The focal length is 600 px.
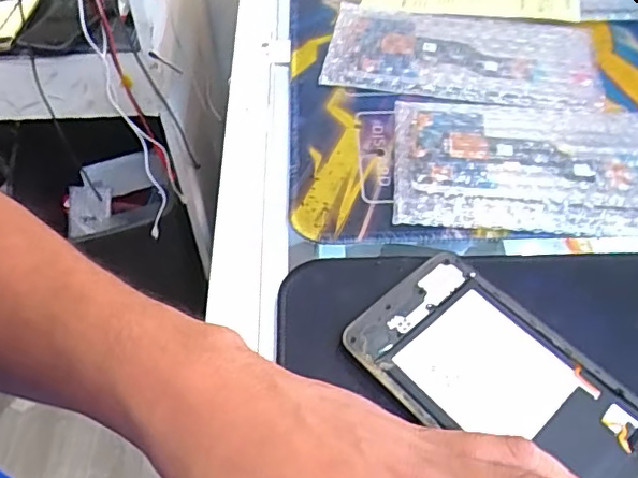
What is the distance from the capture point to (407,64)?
1.244 ft

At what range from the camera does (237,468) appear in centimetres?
19.2

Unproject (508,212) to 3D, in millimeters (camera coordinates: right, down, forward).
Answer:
(99, -14, 311)

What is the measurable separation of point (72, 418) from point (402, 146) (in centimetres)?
113.3

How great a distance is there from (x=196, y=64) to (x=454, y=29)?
986 mm

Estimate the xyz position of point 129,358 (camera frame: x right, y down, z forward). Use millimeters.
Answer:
(-70, 44, 224)

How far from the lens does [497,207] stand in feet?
1.024

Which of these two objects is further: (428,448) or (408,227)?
(408,227)

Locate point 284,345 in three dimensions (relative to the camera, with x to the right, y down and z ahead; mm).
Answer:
(-16, 49, 276)

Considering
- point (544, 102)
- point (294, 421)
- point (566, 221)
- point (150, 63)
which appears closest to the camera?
point (294, 421)

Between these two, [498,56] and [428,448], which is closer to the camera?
[428,448]

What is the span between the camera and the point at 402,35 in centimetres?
39.9

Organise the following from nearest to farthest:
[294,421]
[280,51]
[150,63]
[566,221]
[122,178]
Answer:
[294,421]
[566,221]
[280,51]
[150,63]
[122,178]

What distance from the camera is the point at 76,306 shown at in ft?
0.788

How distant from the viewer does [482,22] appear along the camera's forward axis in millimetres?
404

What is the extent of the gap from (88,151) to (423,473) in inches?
37.16

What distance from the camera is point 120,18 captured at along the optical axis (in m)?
0.852

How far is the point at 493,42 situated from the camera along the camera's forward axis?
15.32 inches

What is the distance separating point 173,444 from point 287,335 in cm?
8.4

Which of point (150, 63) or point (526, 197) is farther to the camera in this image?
point (150, 63)

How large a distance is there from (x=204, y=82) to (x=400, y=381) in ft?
3.735

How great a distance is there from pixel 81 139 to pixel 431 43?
74.9 centimetres

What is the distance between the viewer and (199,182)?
1176 millimetres
